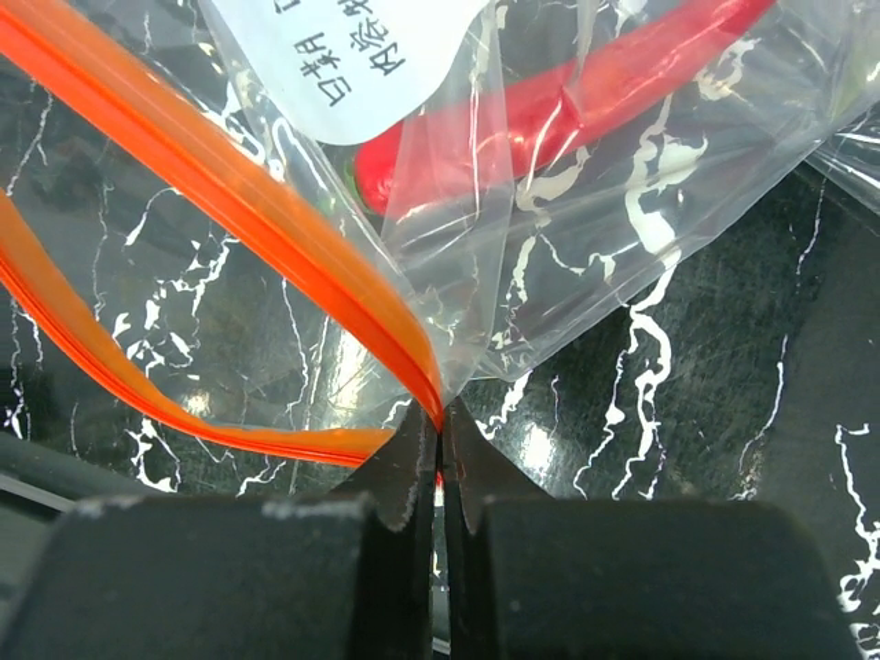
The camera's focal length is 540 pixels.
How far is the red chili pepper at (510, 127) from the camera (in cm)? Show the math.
Real span ≈ 14.4 cm
Edges: (361, 192), (749, 26)
Span in the image = sqrt((749 - 361)^2 + (192 - 26)^2) = 422 px
Depth = focal length * real span / span in the image = 540 * 14.4 / 422 = 18.4 cm
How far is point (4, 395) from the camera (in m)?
0.282
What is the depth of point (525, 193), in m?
0.205
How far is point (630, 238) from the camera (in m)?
0.201
